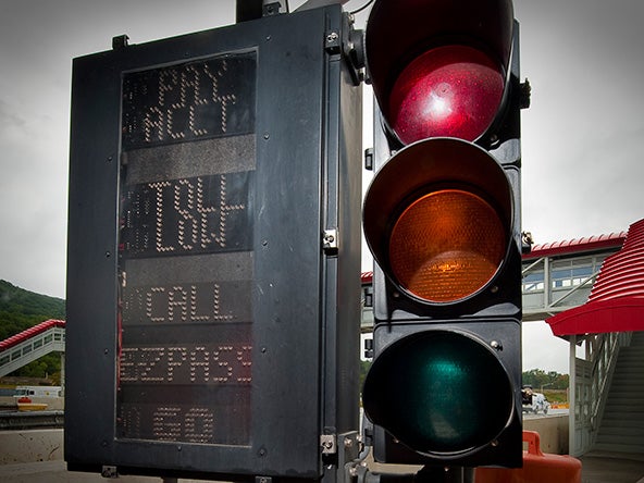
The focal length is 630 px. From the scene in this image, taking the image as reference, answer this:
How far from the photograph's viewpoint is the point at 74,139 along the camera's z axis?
7.30 ft

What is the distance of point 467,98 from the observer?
140 centimetres

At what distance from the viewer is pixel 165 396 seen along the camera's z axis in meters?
1.95

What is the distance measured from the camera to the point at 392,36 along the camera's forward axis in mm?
1473

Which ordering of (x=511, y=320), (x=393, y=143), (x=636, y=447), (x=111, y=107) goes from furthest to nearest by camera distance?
(x=636, y=447), (x=111, y=107), (x=393, y=143), (x=511, y=320)

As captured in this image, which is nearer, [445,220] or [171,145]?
[445,220]

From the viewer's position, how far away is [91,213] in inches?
84.5

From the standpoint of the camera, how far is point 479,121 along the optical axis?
1.38m

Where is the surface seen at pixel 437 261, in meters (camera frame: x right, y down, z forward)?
(0.25, 0.04, 1.33)

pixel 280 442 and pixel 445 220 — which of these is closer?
pixel 445 220

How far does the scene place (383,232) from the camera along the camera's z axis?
139cm

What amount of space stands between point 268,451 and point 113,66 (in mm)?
1392

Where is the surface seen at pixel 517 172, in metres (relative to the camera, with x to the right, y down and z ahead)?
(0.42, -0.15, 1.35)

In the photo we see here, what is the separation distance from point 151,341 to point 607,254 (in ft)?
47.5

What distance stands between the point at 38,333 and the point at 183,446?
11050 mm

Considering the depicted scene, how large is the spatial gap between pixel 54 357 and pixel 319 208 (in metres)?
13.1

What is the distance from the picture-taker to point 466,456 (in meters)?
1.25

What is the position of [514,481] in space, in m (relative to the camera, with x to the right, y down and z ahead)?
(1.16, 1.45, 3.80)

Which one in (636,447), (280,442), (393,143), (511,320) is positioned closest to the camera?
(511,320)

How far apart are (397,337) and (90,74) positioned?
1.54 m

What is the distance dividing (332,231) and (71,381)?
102cm

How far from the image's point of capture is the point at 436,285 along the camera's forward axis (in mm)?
1331

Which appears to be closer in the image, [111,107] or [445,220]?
[445,220]
